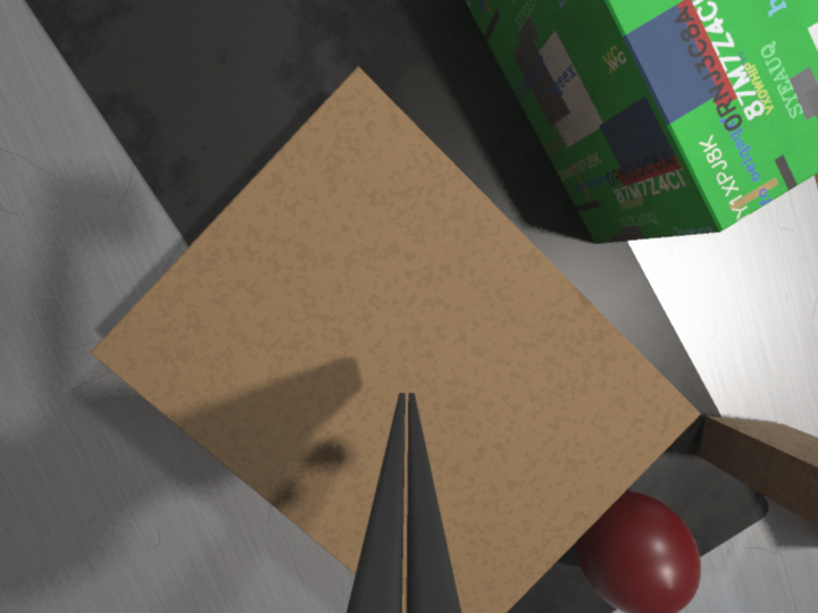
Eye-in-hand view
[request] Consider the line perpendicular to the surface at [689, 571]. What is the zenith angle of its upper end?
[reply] 26 degrees
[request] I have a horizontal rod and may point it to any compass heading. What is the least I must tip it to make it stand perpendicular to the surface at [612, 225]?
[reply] 0 degrees
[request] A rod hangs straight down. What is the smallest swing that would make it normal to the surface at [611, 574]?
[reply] 50 degrees
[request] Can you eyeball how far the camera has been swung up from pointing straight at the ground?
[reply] 7 degrees
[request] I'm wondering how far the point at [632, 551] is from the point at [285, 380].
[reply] 19 cm
